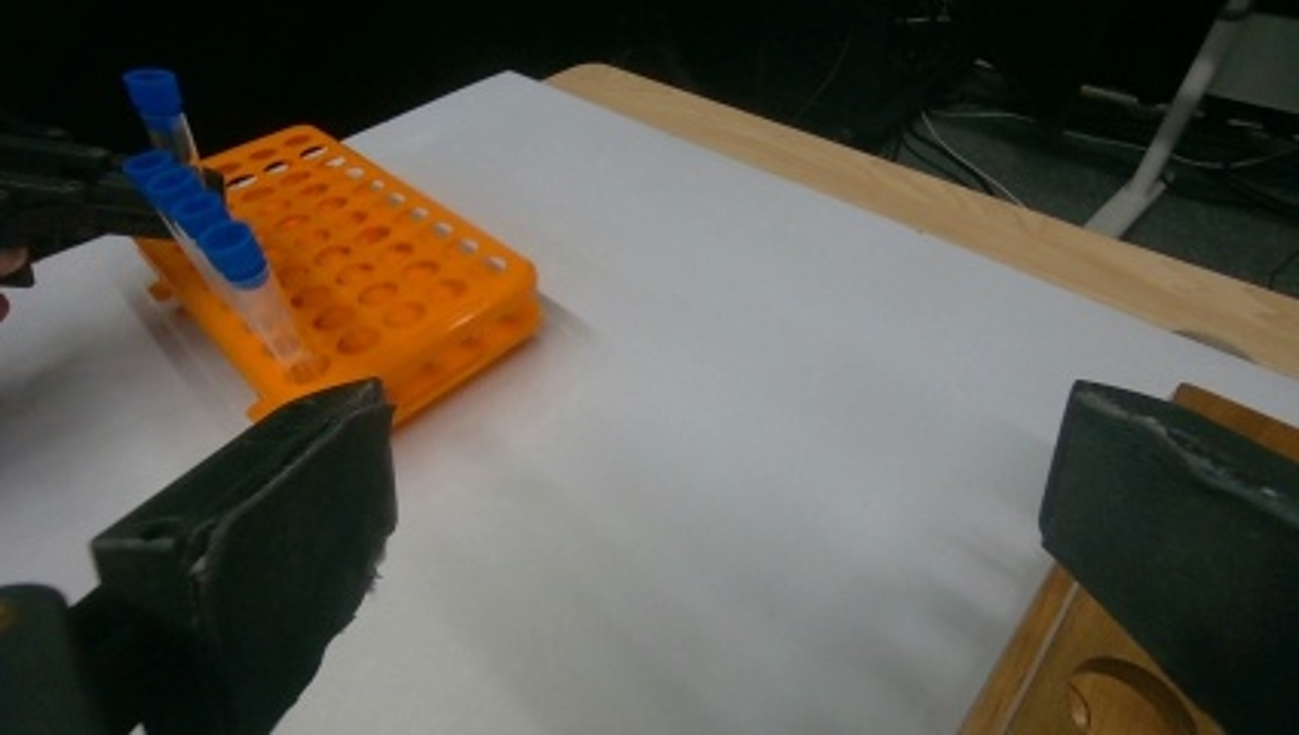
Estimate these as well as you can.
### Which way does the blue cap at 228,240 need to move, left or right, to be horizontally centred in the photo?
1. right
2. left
1. right

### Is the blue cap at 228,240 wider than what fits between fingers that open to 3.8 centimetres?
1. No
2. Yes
1. No

